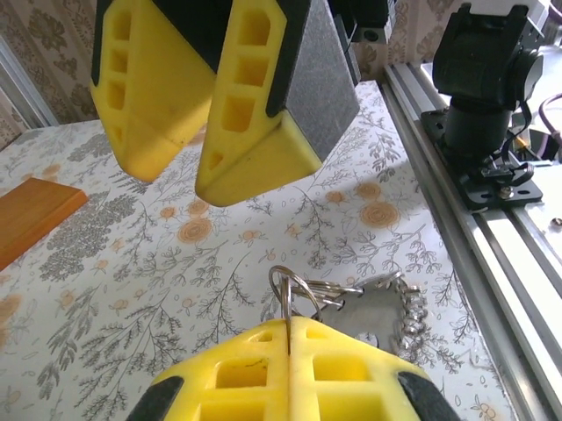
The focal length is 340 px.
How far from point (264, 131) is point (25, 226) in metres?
0.451

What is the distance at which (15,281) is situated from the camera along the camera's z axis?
1.214 ft

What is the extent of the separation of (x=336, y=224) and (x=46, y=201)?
1.254 ft

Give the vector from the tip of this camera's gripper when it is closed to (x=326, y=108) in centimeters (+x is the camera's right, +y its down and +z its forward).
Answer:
(1.1, -6.6, 1.3)

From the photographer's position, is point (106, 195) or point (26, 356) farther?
point (106, 195)

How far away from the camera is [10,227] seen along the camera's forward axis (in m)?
0.418

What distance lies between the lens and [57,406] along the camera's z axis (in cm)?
26.0

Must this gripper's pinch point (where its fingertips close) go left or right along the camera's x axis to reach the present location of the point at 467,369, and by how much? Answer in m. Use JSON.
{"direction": "right", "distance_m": 0.125}

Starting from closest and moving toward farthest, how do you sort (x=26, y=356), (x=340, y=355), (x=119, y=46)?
(x=340, y=355), (x=119, y=46), (x=26, y=356)

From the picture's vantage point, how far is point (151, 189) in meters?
0.462

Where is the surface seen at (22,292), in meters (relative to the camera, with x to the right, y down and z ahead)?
(-0.275, 0.086, 0.356)

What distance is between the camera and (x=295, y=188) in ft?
1.355

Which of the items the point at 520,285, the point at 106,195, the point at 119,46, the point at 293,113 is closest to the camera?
the point at 293,113

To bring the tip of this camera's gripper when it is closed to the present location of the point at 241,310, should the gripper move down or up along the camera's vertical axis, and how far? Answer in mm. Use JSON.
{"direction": "down", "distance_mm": 53}

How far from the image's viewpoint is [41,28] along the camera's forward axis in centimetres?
62.1

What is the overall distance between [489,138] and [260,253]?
0.271 metres

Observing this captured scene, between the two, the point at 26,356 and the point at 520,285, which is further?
the point at 26,356

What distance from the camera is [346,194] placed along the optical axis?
1.280 feet

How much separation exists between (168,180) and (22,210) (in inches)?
7.42

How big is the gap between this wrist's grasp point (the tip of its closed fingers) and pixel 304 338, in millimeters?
16

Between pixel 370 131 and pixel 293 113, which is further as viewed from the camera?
pixel 370 131

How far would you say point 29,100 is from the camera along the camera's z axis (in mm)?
695

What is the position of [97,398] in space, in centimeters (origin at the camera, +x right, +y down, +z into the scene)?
(-14.3, 14.4, 25.9)

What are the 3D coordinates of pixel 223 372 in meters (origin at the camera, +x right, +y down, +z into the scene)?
(-0.013, 0.034, 0.071)

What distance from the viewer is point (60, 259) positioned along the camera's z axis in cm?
38.5

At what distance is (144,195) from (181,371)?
424mm

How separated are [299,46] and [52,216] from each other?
1.497 feet
